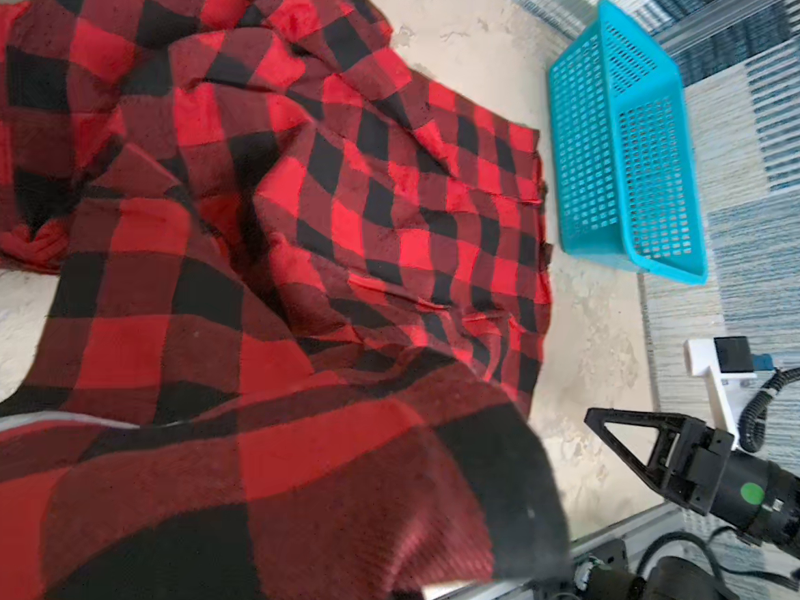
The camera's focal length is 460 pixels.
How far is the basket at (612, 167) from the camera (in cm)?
61.8
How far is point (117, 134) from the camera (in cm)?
30.3
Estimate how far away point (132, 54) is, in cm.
33.6
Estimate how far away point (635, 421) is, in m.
0.414
